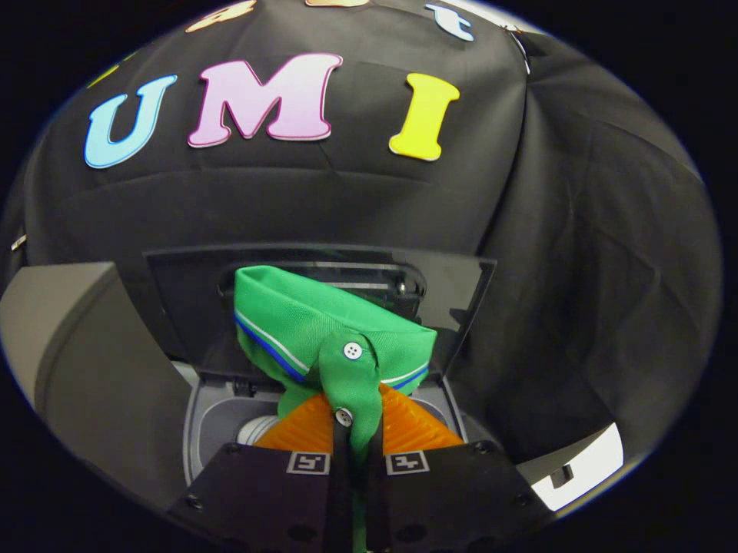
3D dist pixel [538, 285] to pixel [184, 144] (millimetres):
1065
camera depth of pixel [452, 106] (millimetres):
513
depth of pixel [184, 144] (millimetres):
411
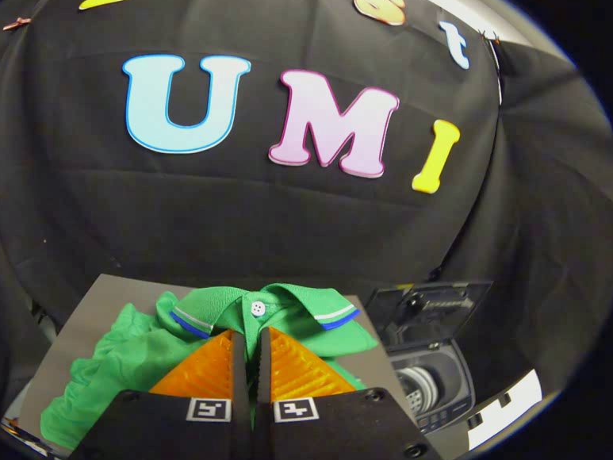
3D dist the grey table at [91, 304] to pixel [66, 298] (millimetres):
876
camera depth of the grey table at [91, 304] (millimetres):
216
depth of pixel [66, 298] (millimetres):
681
